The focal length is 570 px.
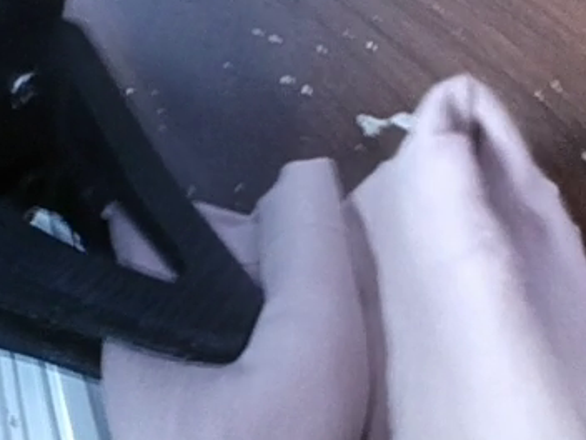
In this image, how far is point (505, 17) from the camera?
0.301 feet

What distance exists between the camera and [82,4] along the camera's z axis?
26.4 centimetres

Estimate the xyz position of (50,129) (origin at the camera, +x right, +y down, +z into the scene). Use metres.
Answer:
(-0.050, -0.019, 0.110)

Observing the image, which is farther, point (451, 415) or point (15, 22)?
point (15, 22)

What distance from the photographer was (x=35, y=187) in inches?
4.56

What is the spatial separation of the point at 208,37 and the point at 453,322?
0.410 feet

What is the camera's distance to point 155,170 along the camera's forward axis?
4.05 inches

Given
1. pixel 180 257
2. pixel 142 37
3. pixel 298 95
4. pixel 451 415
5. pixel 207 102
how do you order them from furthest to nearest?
1. pixel 142 37
2. pixel 207 102
3. pixel 298 95
4. pixel 180 257
5. pixel 451 415

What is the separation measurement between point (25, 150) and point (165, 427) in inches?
2.54

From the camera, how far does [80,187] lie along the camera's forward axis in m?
0.113

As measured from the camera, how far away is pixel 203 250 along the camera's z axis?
0.094m

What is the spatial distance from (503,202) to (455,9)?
0.046 m

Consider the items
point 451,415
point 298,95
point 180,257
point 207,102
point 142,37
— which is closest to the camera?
point 451,415

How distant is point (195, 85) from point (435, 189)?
0.108 m

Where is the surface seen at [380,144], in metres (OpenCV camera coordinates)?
(0.017, -0.014, 0.108)

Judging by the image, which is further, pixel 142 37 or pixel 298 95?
pixel 142 37

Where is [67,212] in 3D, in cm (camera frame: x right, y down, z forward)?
(-5.0, -0.2, 11.9)

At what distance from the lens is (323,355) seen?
8.2 cm

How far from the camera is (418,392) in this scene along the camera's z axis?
0.238ft

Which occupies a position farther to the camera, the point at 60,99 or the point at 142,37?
the point at 142,37

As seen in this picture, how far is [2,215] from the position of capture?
8.0 cm

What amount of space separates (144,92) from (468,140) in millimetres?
138
